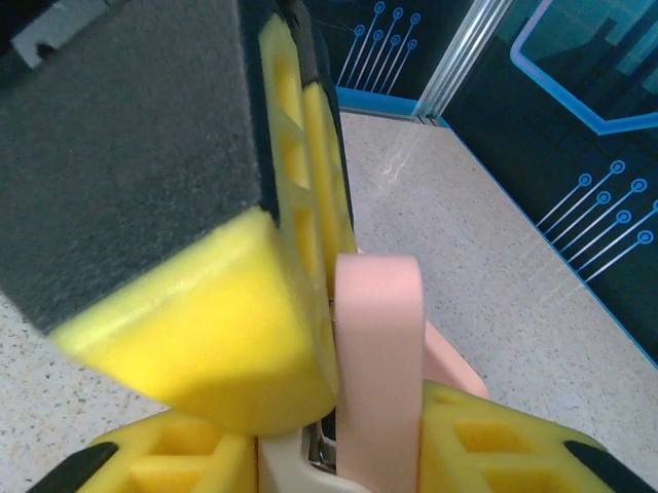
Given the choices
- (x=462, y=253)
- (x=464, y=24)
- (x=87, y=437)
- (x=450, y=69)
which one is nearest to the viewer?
(x=87, y=437)

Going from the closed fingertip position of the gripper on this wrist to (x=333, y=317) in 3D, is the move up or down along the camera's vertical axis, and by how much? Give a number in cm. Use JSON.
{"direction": "up", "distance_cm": 2.3}

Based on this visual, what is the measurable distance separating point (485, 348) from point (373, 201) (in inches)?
8.21

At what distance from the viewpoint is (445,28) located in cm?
69.1

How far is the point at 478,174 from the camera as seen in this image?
0.657 meters

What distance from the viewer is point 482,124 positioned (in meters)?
0.722

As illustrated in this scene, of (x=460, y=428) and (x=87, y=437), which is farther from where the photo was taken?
(x=87, y=437)

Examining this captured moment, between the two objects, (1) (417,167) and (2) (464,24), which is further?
(2) (464,24)

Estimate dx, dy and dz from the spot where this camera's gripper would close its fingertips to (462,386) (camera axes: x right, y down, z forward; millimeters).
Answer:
(101, 72, 220)

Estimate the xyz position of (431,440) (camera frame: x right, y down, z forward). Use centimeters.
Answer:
(1.6, 3.0, 6.4)

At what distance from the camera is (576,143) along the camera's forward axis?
0.583m

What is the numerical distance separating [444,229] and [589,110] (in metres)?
0.290

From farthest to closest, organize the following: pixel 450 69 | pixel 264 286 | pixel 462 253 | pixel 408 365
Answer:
pixel 450 69 → pixel 462 253 → pixel 408 365 → pixel 264 286

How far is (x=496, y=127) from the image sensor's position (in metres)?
0.699

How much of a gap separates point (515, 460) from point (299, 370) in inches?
1.34

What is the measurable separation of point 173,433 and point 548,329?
47.4 cm

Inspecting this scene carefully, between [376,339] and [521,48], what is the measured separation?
741 millimetres

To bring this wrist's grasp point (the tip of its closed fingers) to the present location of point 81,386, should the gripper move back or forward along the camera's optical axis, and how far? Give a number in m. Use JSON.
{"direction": "forward", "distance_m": 0.150}

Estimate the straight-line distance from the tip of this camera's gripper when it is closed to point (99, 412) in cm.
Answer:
21.0

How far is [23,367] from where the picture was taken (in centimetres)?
23.9

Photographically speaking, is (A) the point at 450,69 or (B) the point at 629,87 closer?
(B) the point at 629,87

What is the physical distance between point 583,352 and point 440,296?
18.4 cm

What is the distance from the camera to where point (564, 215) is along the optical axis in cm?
60.2

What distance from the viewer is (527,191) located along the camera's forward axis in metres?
0.652

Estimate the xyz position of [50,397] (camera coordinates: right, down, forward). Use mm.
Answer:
(-164, 86, 233)

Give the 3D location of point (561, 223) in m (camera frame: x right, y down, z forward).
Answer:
(0.351, -0.041, 0.607)

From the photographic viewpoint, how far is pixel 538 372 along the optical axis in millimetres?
400
